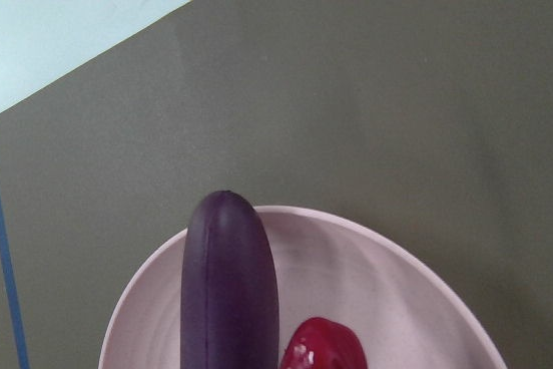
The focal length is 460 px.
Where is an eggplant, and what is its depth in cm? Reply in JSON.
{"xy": [227, 281], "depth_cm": 17.1}
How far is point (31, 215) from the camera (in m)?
0.303
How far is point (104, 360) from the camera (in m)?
0.237
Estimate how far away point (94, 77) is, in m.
0.273
